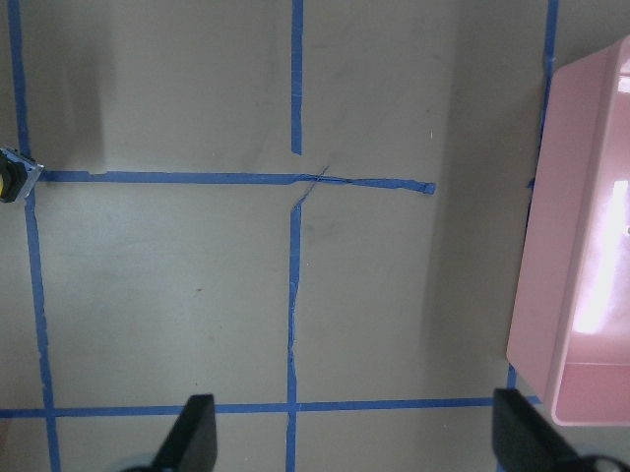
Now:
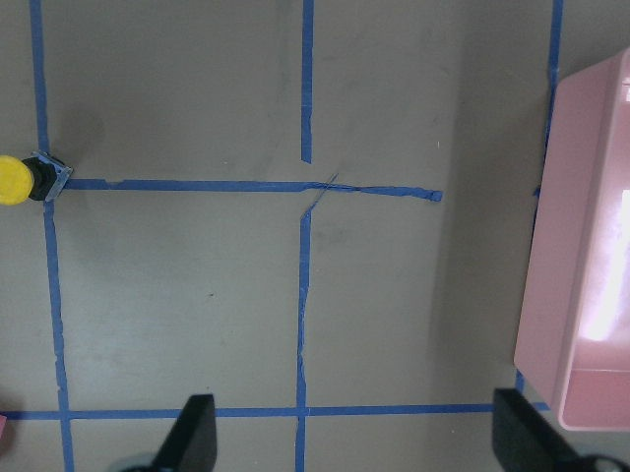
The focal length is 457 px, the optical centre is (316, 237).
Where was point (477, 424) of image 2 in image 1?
[470, 418]
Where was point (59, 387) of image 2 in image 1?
[44, 385]
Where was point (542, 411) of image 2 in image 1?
[535, 405]
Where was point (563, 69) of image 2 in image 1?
[559, 58]
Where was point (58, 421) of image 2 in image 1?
[43, 419]
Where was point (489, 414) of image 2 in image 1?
[483, 410]
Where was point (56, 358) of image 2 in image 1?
[40, 355]
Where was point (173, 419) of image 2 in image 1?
[166, 417]
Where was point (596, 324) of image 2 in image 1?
[589, 318]
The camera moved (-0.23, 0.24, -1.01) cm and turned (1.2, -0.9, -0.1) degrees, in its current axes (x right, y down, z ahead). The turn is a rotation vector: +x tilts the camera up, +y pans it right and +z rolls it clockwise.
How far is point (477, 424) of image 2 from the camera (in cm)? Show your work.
Match in image 1: (470, 418)
Lens distortion: small
Without the rotation = (470, 418) rotated by (-1.2, 0.9, 0.1) degrees = (479, 430)
Disparity in y = 430 − 424 = 6 px, too small to triangulate
Depth ≈ 49.6 cm
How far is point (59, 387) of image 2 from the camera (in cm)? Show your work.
Match in image 1: (44, 385)
Lens distortion: small
Without the rotation = (44, 385) rotated by (-1.2, 0.9, 0.1) degrees = (52, 394)
Disparity in x = 52 − 59 = -7 px, too small to triangulate
Depth ≈ 46.0 cm
